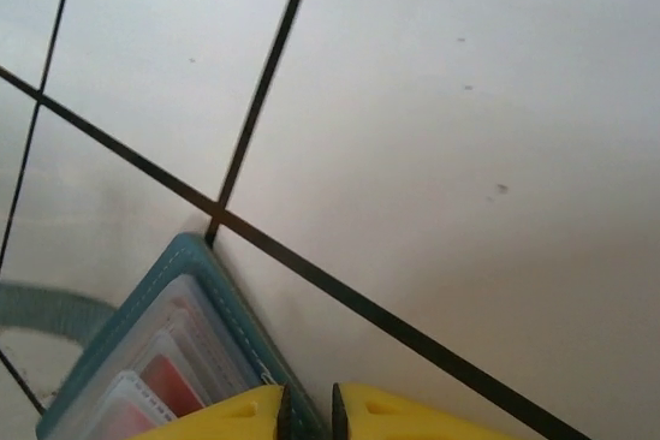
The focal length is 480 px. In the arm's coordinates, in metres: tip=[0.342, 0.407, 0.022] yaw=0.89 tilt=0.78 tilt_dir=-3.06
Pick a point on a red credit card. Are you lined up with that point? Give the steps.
Red credit card: at (159, 374)
Spot straight below the gripper: (333, 400)
Error right in the image ≈ -0.047 m
Error up in the image ≈ 0.001 m
Image right, in the arm's axes = (cos(yaw), sin(yaw)) = (cos(0.89), sin(0.89)) = (0.629, 0.777)
Image up, in the arm's axes = (-sin(yaw), cos(yaw)) = (-0.777, 0.629)
Move = error right · image right + error up · image up = -0.047 · (0.629, 0.777) + 0.001 · (-0.777, 0.629) = (-0.030, -0.036) m
New position = tip + move = (0.342, 0.407) + (-0.030, -0.036) = (0.312, 0.371) m
Distance to move = √((-0.030)² + (-0.036)²) = 0.047 m
Lined up (within 0.02 m)? 0.047 ≥ 0.02, so no
